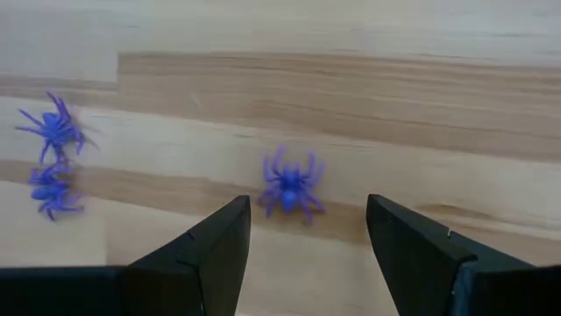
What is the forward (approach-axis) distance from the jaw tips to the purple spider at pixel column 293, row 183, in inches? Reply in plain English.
The approach depth from the fingertips to the purple spider at pixel column 293, row 183 is about 0.6 inches.

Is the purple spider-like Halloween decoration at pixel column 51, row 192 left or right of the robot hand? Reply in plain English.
From the hand's current position, the purple spider-like Halloween decoration at pixel column 51, row 192 is to the left.

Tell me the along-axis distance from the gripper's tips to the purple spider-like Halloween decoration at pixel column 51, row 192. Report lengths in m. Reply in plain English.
The gripper's remaining advance to be level with the purple spider-like Halloween decoration at pixel column 51, row 192 is 0.033 meters.

